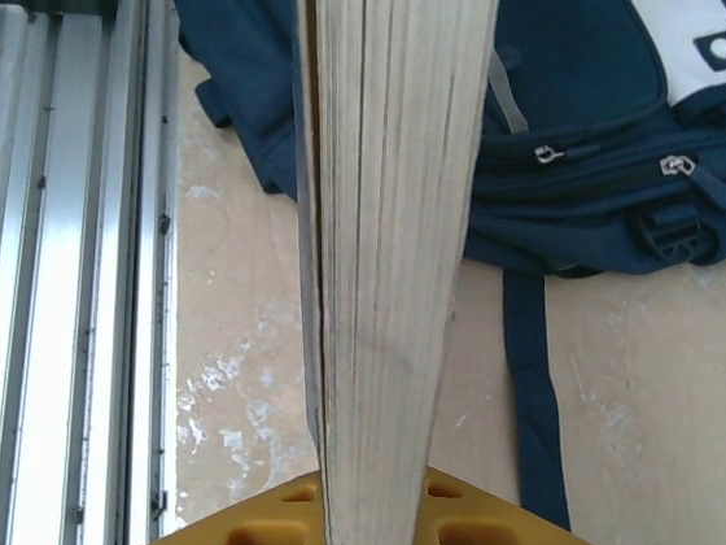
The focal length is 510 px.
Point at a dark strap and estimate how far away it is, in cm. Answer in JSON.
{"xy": [534, 376], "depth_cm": 27.2}
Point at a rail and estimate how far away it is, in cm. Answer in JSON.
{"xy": [61, 260], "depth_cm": 26.0}
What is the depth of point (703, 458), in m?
0.271
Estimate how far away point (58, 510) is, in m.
0.227
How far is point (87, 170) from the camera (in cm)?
27.7
